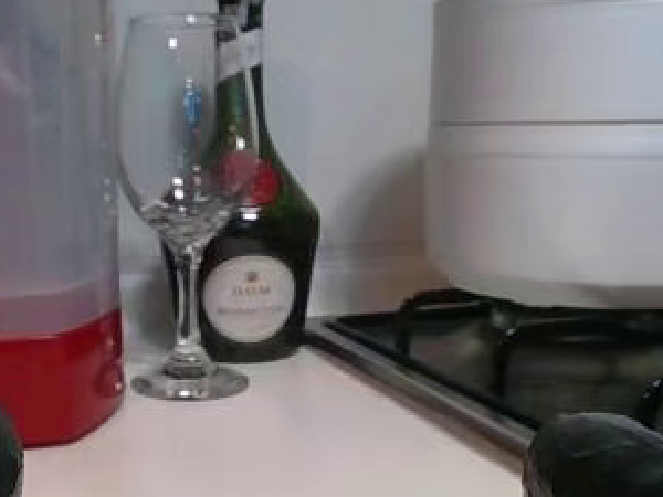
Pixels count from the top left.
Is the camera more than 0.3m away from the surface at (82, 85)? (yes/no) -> Yes.
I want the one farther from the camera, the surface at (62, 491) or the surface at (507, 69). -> The surface at (507, 69).
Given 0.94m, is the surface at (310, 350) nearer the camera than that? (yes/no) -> Yes.
